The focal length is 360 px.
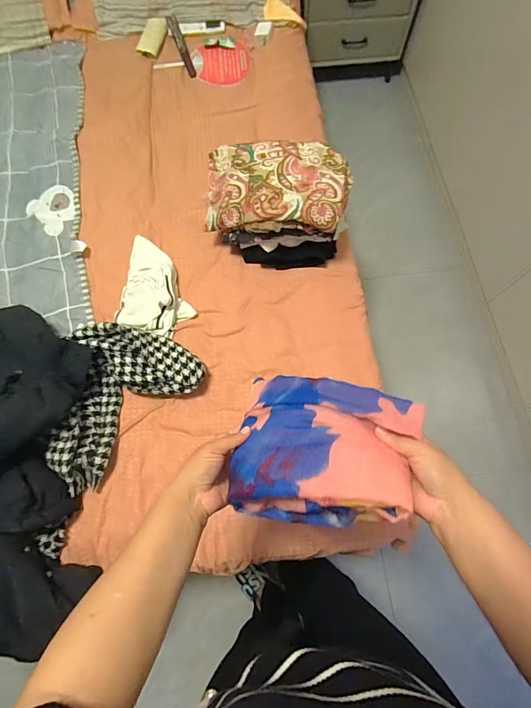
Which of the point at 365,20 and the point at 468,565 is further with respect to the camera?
the point at 365,20

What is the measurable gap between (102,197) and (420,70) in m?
1.70

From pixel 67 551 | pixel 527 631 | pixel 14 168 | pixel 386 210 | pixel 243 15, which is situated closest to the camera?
pixel 527 631

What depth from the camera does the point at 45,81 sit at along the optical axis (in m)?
1.19

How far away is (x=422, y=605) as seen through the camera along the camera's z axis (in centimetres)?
111.3

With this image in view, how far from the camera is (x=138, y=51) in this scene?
4.098 feet

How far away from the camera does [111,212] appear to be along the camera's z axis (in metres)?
1.01

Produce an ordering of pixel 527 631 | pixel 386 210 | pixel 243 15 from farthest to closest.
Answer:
pixel 386 210 > pixel 243 15 > pixel 527 631

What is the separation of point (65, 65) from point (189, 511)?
1.52 metres

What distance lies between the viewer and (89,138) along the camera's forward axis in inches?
43.36

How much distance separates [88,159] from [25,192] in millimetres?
204

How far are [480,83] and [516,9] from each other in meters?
0.22

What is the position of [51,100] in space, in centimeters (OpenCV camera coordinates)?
(-69.0, -81.8, 116.3)

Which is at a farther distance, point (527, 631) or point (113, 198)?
point (113, 198)

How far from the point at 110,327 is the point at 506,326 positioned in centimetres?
133.7

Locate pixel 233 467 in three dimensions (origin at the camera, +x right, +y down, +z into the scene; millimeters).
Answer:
(-39, 142, 450)

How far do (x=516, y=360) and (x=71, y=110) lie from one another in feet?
5.65

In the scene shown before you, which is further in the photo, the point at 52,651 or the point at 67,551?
the point at 67,551

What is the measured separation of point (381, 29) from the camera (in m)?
1.71

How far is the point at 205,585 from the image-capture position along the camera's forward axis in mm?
1198

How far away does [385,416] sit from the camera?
41.4cm

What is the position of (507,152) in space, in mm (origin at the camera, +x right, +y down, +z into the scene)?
(837, -698, 1249)

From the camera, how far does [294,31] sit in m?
1.26
